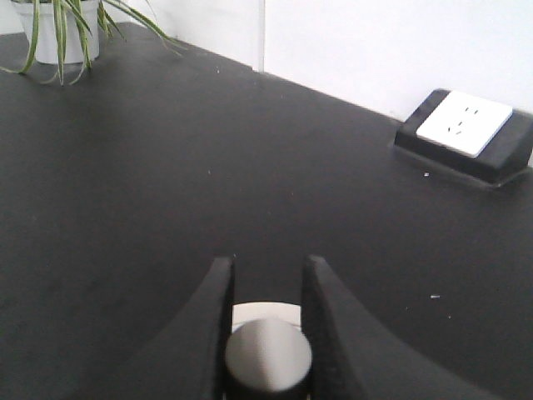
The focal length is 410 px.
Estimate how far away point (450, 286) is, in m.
0.351
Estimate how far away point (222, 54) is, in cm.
102.8
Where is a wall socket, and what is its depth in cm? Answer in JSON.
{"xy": [465, 121], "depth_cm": 53.5}
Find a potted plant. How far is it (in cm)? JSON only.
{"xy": [60, 27], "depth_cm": 79.3}
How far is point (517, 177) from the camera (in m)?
0.513
